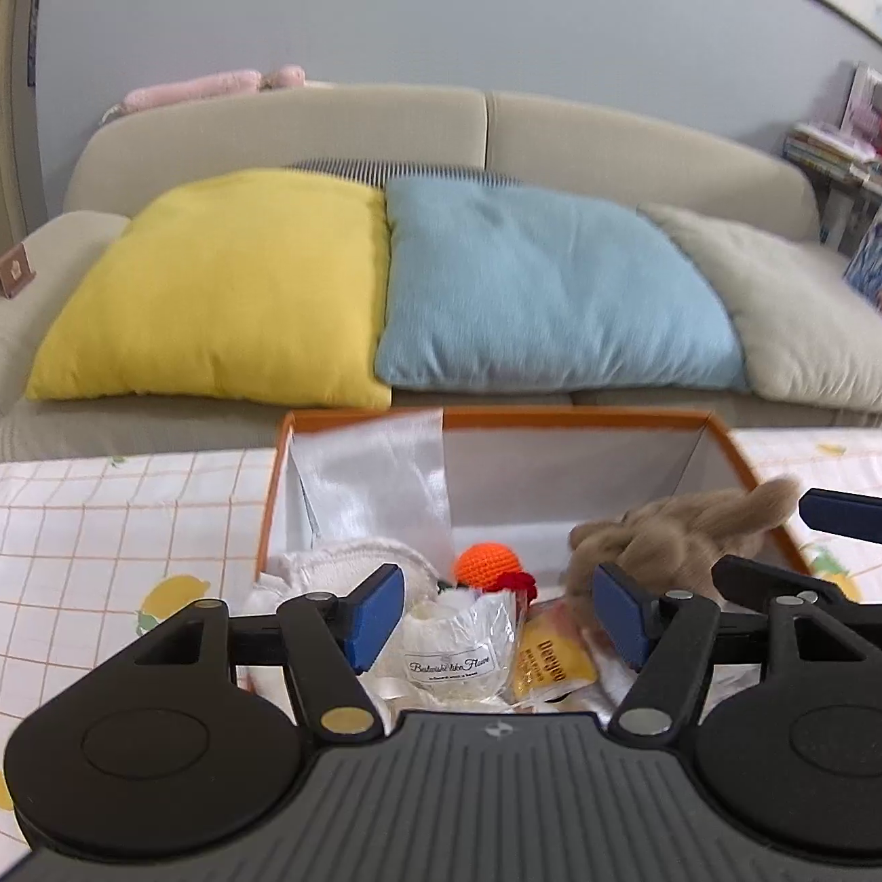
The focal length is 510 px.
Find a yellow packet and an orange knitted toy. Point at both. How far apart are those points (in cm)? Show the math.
Yellow packet: pixel (553, 661), depth ≈ 27.0 cm
Orange knitted toy: pixel (488, 562), depth ≈ 29.1 cm
Difference in the image plane ≈ 6.6 cm
Depth difference = 29.1 − 27.0 = 2.1 cm
Total distance = √(difference in the image plane² + depth difference²) = √(6.6² + 2.1²) = 6.9 cm
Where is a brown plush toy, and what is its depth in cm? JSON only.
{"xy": [680, 535], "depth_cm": 21.9}
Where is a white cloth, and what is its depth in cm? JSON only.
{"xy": [347, 564], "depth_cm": 24.7}
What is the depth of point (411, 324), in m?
0.443
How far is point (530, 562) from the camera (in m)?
0.366
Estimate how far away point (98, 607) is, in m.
0.272
